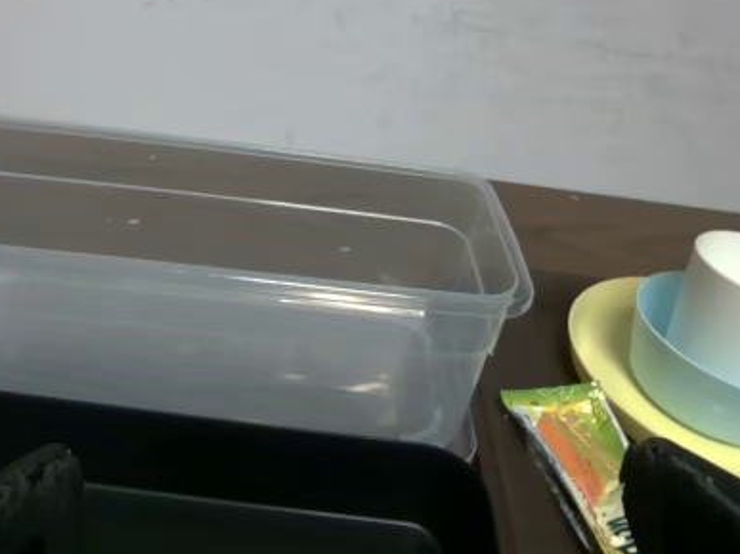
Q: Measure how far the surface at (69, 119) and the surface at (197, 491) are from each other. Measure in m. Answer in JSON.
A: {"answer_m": 0.448}
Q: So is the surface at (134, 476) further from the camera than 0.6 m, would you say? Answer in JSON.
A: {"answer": false}
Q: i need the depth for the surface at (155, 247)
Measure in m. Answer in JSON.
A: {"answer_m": 0.383}
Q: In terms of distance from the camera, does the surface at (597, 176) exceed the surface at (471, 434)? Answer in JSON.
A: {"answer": true}
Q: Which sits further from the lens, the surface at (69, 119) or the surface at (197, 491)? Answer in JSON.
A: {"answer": "surface at (69, 119)"}
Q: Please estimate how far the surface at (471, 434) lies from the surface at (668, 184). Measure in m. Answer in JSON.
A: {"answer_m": 0.429}
